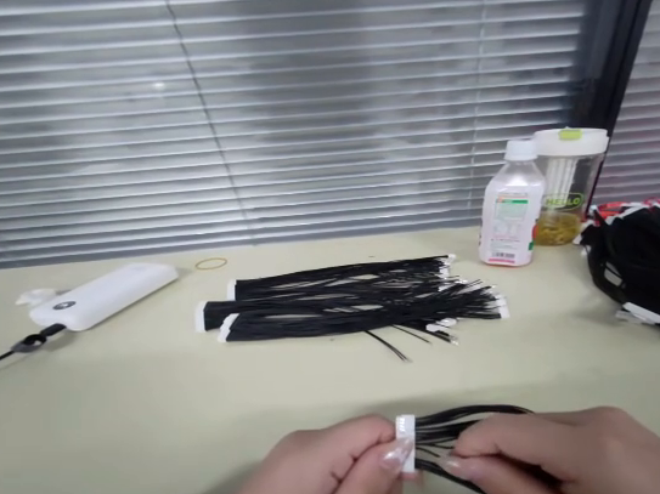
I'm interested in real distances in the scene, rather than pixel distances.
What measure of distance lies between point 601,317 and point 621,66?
437mm

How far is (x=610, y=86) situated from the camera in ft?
1.715

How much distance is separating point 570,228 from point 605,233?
6.2 cm

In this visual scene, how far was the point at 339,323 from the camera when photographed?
0.374 meters

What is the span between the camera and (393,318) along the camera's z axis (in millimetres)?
369

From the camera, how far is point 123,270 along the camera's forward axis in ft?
1.706

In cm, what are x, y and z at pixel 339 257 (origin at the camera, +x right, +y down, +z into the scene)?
(1.5, 2.3, 56.1)

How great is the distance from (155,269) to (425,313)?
13.80 inches

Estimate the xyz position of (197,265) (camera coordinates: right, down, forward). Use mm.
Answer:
(-184, 39, 581)

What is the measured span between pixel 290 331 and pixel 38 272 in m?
0.568

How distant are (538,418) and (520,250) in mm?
343

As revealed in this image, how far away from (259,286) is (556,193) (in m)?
0.398

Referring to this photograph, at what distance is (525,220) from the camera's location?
0.426m

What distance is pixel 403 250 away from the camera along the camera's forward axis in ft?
1.867

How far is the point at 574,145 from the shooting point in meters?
0.437

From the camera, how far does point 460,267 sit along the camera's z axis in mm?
478

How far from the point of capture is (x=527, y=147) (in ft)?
1.373

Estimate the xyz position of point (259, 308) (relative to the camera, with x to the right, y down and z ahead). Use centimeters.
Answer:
(-7.4, 8.9, 42.1)
